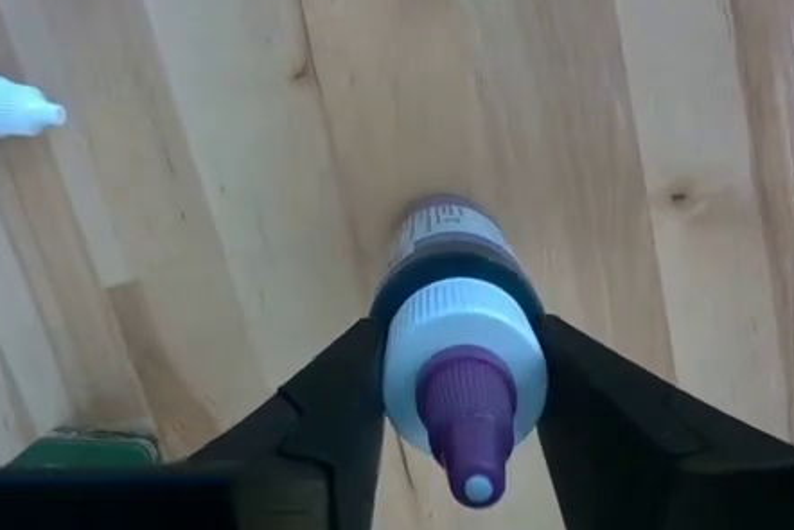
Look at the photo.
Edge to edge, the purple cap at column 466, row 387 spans 0.01 meters.
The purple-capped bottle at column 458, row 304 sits 0.09 meters from the camera.
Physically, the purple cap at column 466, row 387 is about 0.02 meters in length.
